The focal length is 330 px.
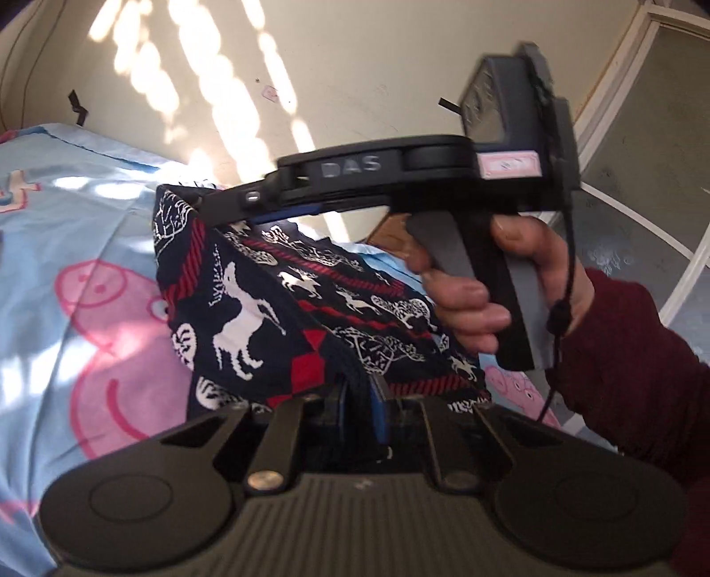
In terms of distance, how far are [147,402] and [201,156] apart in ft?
1.71

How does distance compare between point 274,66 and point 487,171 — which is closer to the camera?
point 487,171

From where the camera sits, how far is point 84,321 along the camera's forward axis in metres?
0.17

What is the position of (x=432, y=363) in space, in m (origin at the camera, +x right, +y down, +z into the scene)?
(0.084, 0.072, 0.385)

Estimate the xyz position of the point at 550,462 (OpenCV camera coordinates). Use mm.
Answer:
(42, 35, 58)

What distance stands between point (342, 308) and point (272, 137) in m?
0.38

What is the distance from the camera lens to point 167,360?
7.88 inches

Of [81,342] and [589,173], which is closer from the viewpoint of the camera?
[81,342]

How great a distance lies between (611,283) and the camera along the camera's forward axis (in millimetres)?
198

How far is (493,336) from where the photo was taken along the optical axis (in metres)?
0.18

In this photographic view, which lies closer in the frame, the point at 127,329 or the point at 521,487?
the point at 521,487

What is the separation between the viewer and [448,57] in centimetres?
54.6

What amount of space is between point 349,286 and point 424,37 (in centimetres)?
54.3

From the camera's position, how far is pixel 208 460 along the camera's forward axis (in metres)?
0.06

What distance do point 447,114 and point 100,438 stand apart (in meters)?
0.79

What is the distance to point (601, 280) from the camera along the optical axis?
20.1 cm

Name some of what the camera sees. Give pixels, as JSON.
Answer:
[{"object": "dark red sleeve", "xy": [644, 377]}]

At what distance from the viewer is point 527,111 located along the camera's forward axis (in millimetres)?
115
